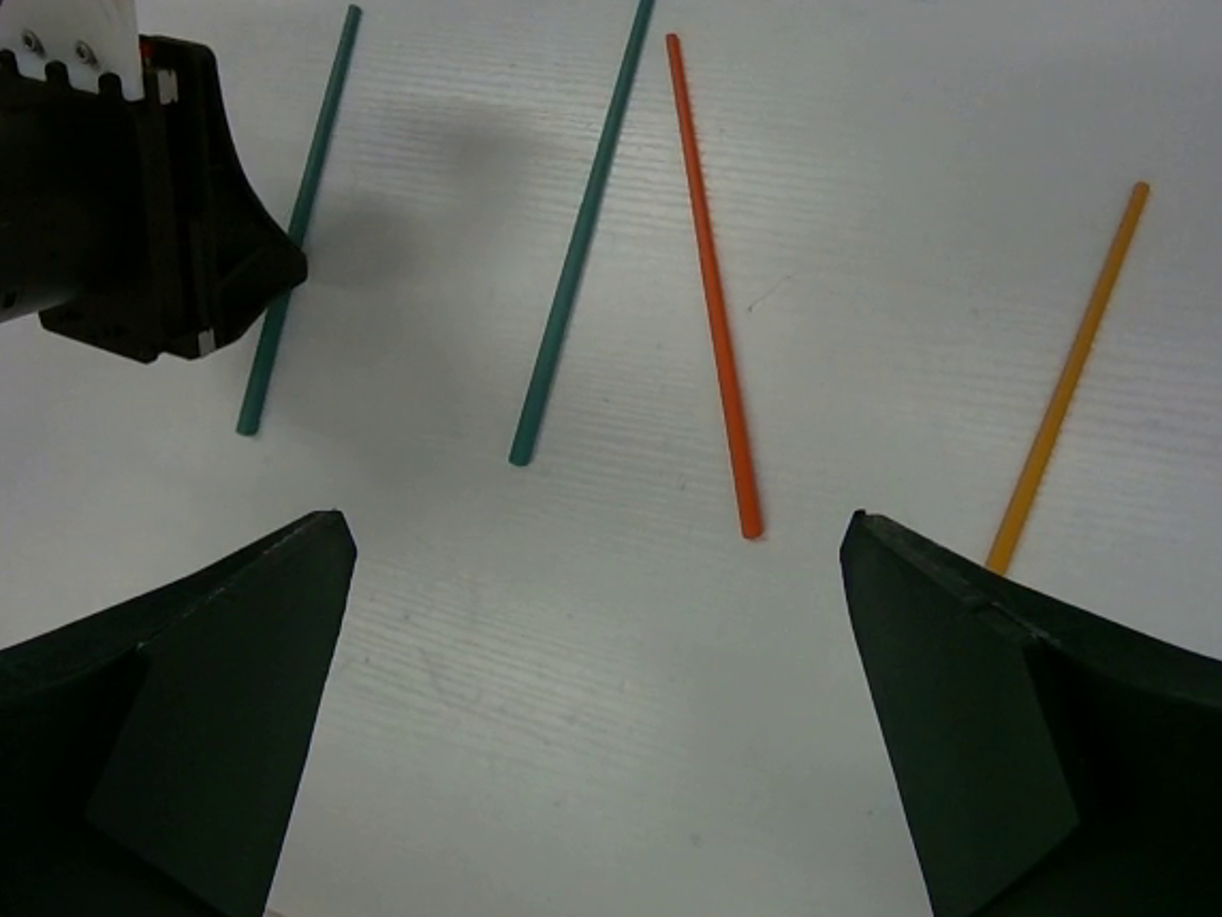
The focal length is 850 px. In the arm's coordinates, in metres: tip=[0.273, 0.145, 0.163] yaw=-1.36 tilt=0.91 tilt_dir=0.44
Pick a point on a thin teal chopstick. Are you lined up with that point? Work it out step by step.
Thin teal chopstick: at (552, 340)
Where the gripper would land if lowered straight down: (724, 479)
Offset right in the image ≈ -0.065 m
Offset up in the image ≈ 0.053 m
Image right, in the arm's axes = (cos(yaw), sin(yaw)) = (cos(-1.36), sin(-1.36)) = (0.209, -0.978)
Image up, in the arm's axes = (-sin(yaw), cos(yaw)) = (0.978, 0.209)
Move = offset right × image right + offset up × image up = -0.065 × (0.209, -0.978) + 0.053 × (0.978, 0.209) = (0.038, 0.075) m
Target = tip + move = (0.273, 0.145) + (0.038, 0.075) = (0.311, 0.220) m
Length of the move = √(0.038² + 0.075²) = 0.084 m
Lined up (within 0.02 m)? 0.084 ≥ 0.02, so no
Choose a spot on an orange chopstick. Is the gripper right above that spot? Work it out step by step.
Orange chopstick: at (738, 437)
Where the gripper would land if lowered straight down: (724, 479)
Offset right in the image ≈ 0.005 m
Offset up in the image ≈ 0.015 m
Image right, in the arm's axes = (cos(yaw), sin(yaw)) = (cos(-1.36), sin(-1.36)) = (0.209, -0.978)
Image up, in the arm's axes = (-sin(yaw), cos(yaw)) = (0.978, 0.209)
Move = offset right × image right + offset up × image up = 0.005 × (0.209, -0.978) + 0.015 × (0.978, 0.209) = (0.016, -0.002) m
Target = tip + move = (0.273, 0.145) + (0.016, -0.002) = (0.289, 0.143) m
Length of the move = √(0.016² + (-0.002)²) = 0.016 m
Lined up (within 0.02 m)? 0.016 < 0.02, so yes
